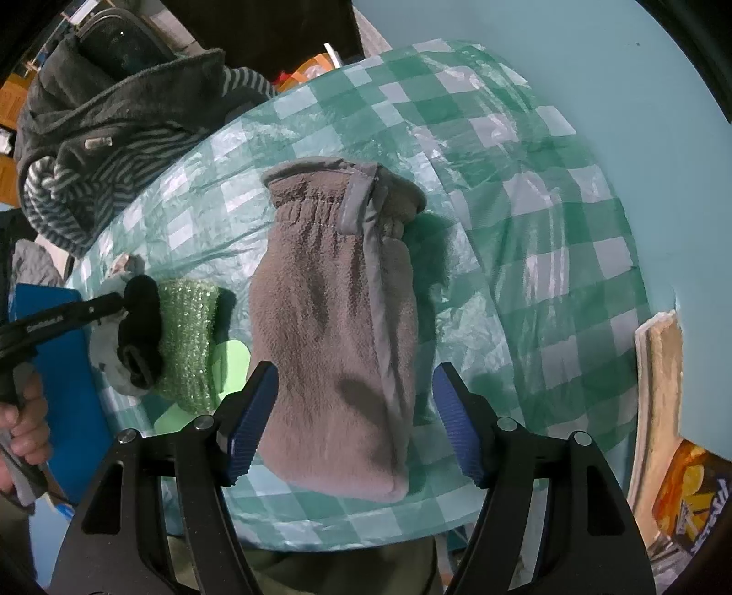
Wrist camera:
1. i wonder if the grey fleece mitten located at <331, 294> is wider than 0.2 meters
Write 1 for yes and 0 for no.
0
